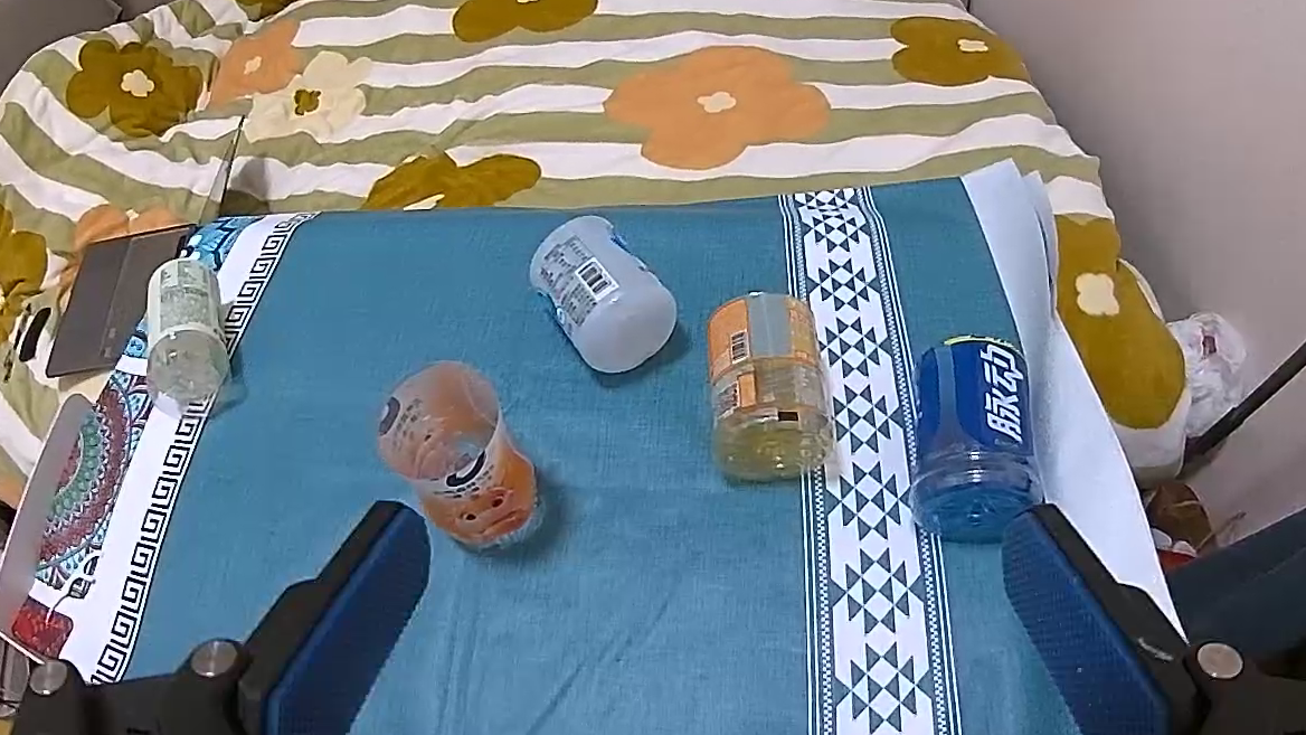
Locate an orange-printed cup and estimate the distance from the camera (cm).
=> [460, 454], 27.7 centimeters
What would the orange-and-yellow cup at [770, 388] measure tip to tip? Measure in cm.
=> ~9.8 centimeters
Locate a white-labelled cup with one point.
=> [602, 309]
